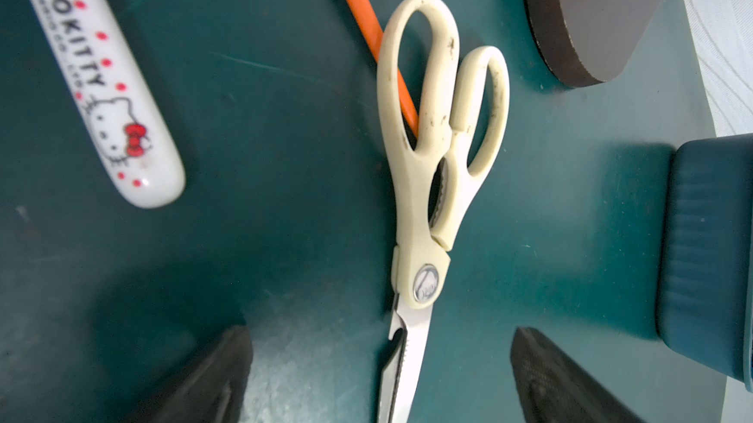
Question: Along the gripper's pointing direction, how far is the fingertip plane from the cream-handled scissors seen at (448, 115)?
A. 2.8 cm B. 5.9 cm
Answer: B

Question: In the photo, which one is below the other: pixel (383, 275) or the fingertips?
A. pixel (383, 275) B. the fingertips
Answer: B

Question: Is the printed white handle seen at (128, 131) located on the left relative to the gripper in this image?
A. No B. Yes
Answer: B

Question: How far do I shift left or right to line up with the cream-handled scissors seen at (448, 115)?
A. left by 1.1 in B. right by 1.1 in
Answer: B

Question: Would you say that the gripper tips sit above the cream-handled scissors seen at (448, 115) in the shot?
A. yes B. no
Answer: B

